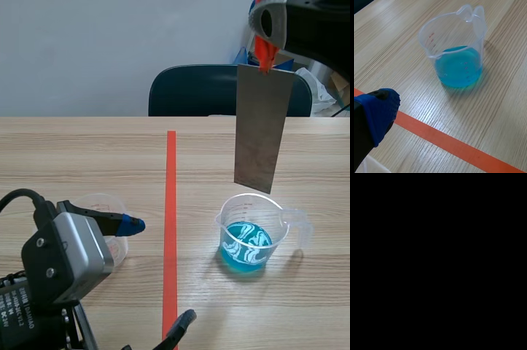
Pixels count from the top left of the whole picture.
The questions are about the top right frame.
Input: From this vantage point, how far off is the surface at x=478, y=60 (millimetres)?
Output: 260 millimetres
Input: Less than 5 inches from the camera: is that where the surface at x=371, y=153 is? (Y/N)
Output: N
